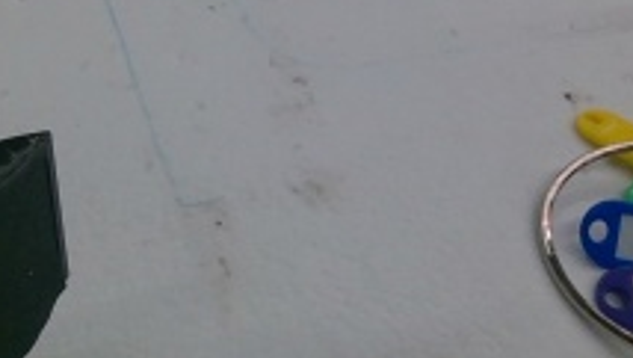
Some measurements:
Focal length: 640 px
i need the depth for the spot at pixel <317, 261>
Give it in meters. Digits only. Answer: 0.195
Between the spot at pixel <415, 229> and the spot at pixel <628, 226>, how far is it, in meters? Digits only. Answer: 0.071
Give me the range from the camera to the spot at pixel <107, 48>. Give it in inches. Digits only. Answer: 9.5
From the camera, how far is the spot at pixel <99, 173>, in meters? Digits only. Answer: 0.203
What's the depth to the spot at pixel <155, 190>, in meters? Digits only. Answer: 0.202
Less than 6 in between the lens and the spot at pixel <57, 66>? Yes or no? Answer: No.
